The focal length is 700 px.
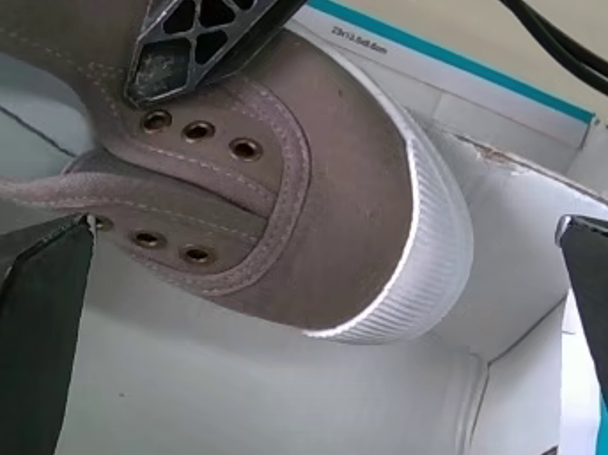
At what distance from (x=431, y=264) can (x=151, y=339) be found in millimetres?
110

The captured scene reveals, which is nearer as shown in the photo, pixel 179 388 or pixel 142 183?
pixel 142 183

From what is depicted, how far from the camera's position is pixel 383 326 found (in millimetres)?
184

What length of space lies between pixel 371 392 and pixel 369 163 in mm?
113

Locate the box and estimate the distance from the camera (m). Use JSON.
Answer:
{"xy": [254, 416], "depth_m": 0.237}

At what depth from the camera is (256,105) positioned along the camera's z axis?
16.8cm

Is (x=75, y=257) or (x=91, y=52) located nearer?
(x=75, y=257)

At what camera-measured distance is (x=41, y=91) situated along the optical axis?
16.8 centimetres

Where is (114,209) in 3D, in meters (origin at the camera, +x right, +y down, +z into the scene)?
(-0.047, -0.004, 0.169)

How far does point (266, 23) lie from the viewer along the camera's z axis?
157mm

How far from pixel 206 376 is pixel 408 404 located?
74 mm

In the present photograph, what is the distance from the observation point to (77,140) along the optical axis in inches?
6.96

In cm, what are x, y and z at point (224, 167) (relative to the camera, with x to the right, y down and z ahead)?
(-1.9, -1.5, 16.8)

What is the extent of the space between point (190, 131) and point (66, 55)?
1.32 inches

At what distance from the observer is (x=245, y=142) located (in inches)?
6.67

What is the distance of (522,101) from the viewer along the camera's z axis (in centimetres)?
27.7

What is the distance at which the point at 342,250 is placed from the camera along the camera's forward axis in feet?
0.568
